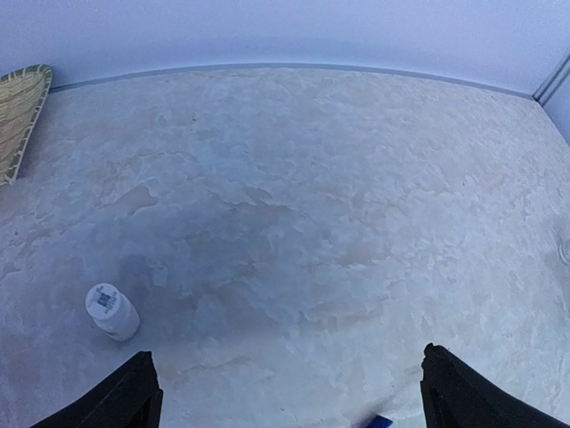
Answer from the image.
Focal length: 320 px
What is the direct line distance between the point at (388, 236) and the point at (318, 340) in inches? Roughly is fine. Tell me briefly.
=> I'd say 5 in.
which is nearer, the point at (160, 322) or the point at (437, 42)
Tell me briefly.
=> the point at (160, 322)
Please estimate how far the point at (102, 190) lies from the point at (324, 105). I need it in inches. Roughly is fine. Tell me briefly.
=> My estimate is 11 in.
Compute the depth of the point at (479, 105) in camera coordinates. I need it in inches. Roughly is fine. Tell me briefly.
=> The point at (479, 105) sits about 17 in away.
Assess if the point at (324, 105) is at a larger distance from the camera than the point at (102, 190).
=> Yep
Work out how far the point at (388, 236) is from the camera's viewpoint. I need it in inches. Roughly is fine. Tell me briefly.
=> Roughly 11 in.
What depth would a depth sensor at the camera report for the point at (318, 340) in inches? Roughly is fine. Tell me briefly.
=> Roughly 9 in from the viewpoint.
